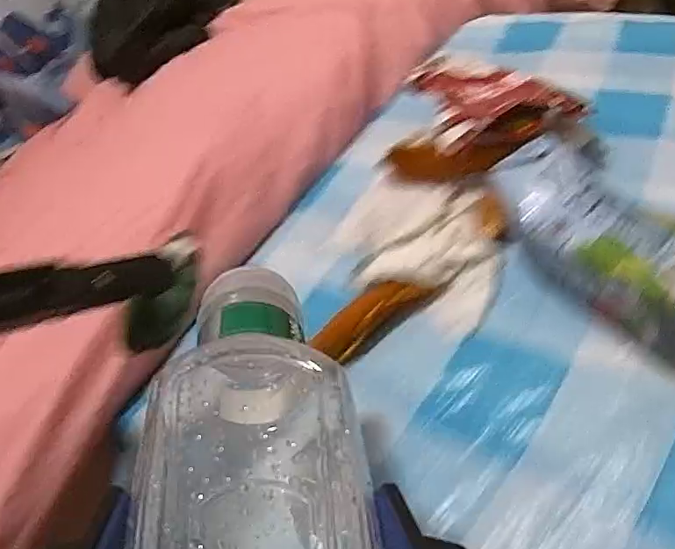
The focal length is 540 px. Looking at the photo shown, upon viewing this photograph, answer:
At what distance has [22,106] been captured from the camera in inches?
48.23

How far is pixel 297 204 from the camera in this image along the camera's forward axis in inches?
16.63

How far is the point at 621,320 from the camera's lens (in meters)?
0.220

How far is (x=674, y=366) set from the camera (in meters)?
0.202

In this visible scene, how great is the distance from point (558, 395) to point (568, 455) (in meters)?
0.030

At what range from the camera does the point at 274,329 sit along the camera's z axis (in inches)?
6.83

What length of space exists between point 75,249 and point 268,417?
501 mm

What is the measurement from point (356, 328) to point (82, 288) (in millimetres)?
154

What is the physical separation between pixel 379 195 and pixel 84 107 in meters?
1.099

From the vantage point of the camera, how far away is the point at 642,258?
20.4 cm

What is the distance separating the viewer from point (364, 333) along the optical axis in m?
0.289

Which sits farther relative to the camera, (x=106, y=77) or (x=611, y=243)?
(x=106, y=77)

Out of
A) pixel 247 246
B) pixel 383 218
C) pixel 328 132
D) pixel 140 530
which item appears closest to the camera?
pixel 140 530

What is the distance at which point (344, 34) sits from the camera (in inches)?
20.39

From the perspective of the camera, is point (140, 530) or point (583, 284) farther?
point (583, 284)

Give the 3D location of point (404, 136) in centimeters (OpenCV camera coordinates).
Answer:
(5.5, -11.1, 42.5)

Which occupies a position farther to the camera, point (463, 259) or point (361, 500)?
point (463, 259)

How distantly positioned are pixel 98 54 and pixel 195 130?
78.6 centimetres

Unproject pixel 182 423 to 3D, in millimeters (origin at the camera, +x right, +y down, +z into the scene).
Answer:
(-35, 34, 117)

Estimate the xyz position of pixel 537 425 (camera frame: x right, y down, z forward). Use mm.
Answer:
(88, 61, 216)

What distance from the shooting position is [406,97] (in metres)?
0.468

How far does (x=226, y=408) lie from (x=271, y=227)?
11.51 inches

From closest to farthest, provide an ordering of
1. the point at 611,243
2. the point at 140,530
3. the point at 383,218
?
the point at 140,530
the point at 611,243
the point at 383,218
